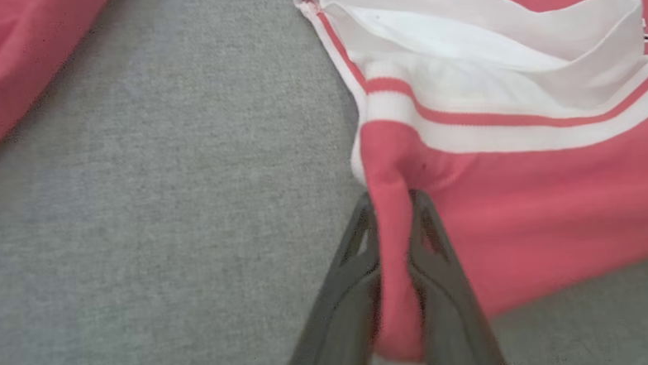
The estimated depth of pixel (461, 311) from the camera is 6.8 centimetres.
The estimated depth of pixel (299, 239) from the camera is 14.0 centimetres.
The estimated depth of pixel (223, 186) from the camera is 14.7 centimetres.
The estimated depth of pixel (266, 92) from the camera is 16.4 centimetres.
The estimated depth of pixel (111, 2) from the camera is 18.3 centimetres.
